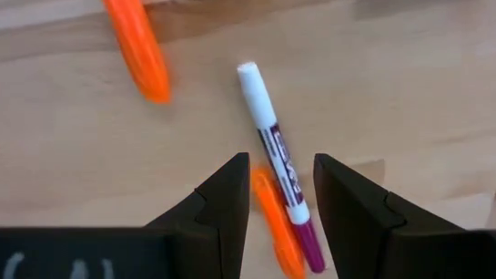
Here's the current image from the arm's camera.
distance, fingertips to the white-and-purple marker seen at 276,150: 3.2 centimetres
